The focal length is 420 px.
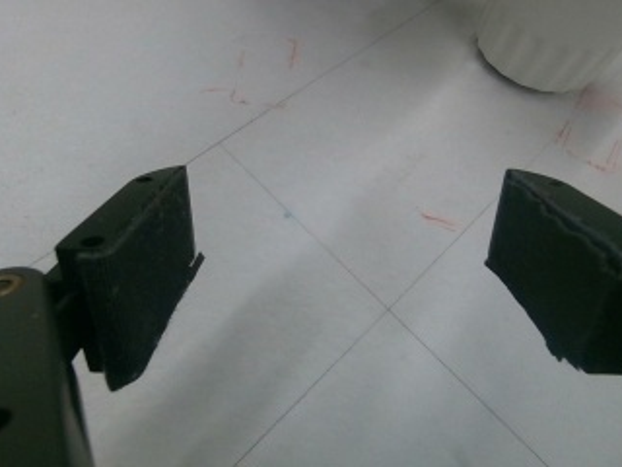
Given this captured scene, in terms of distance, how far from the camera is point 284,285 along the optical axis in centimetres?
14.6

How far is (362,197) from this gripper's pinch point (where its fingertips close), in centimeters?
5.9

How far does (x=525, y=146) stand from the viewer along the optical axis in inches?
7.15

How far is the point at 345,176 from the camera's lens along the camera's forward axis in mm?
168

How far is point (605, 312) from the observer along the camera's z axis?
71mm

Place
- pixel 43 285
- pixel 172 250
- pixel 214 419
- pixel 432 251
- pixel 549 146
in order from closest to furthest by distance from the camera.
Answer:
pixel 43 285, pixel 172 250, pixel 214 419, pixel 432 251, pixel 549 146

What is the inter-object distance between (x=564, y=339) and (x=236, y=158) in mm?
127

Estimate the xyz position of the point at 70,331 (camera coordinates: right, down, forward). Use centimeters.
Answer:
(-4.0, 1.7, 7.1)

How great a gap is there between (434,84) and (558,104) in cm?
5.9

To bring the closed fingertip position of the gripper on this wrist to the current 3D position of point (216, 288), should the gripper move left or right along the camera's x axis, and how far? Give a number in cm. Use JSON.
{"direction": "left", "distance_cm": 3.8}

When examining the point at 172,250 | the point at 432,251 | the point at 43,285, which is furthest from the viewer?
the point at 432,251

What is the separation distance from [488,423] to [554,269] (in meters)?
0.072

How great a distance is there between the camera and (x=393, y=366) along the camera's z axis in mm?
137

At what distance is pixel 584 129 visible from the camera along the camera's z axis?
188 millimetres

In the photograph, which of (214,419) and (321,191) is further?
(321,191)

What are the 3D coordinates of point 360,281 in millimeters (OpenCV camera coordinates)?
(18, 17, 149)

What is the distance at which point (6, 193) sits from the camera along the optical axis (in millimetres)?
152

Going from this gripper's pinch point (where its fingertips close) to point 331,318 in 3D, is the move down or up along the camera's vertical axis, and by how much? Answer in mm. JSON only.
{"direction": "down", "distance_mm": 33}

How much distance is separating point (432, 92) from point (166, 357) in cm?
15.6

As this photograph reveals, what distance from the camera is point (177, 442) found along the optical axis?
122 mm

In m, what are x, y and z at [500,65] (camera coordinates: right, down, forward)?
(0.088, -0.078, 0.193)

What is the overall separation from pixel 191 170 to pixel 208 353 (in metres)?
0.070

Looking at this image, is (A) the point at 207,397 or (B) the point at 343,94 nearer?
(A) the point at 207,397

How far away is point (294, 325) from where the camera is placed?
140 millimetres

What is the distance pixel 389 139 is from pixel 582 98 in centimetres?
9.9

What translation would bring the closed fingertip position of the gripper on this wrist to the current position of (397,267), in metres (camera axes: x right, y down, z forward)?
(0.026, 0.017, 0.045)

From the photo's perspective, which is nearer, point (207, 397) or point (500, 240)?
point (500, 240)
